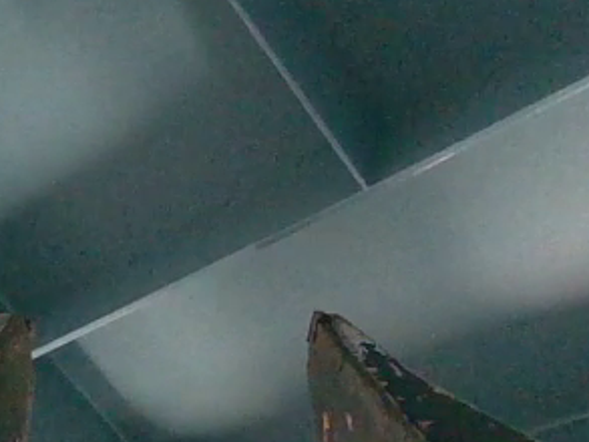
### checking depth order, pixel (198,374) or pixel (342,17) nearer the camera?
Pixel (342,17)

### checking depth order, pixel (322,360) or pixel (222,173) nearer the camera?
Pixel (322,360)

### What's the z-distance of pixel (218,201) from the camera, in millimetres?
171 millimeters

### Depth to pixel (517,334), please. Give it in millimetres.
175 millimeters

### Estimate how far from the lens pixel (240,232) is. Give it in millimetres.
158 millimeters

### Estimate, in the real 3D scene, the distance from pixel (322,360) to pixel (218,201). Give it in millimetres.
48 millimeters

